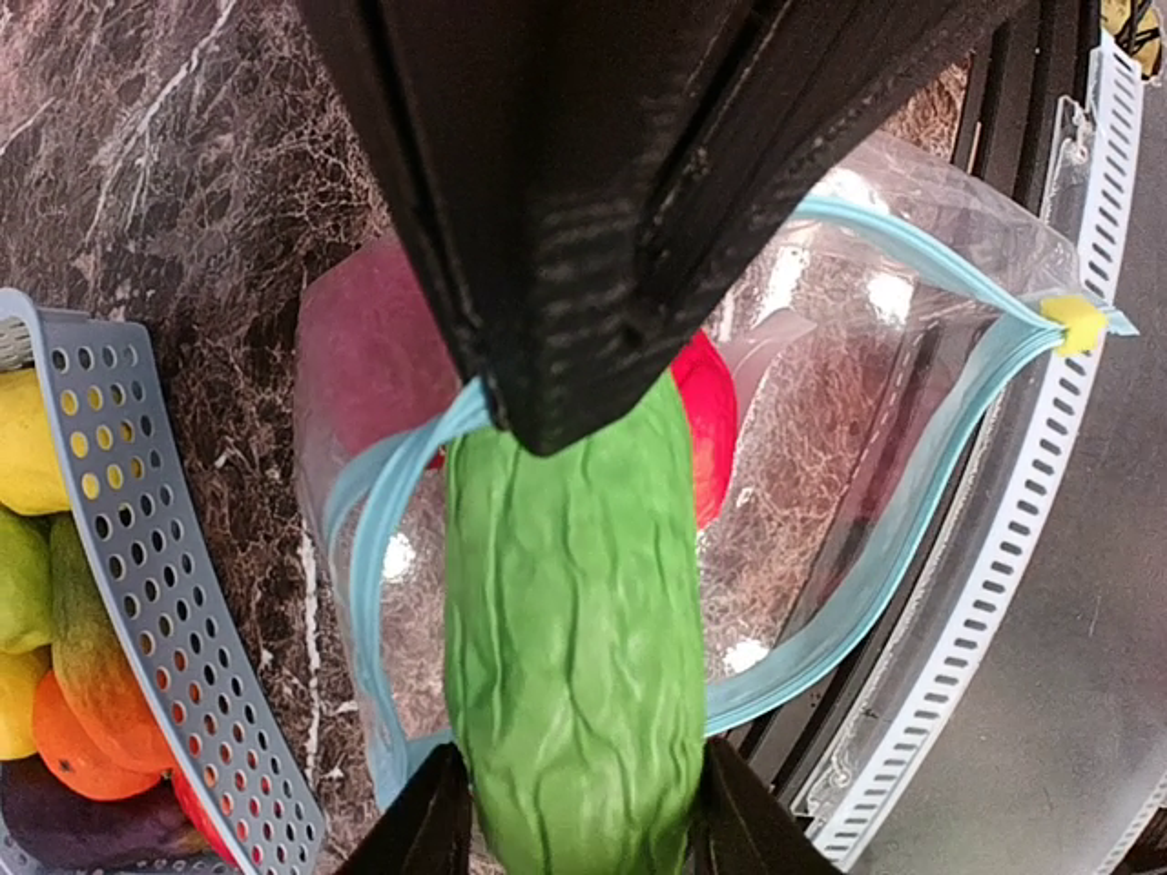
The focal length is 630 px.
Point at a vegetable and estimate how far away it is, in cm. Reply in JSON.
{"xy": [575, 638], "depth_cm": 7.1}
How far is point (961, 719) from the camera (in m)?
0.275
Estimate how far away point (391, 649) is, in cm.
25.8
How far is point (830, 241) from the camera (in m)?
0.232
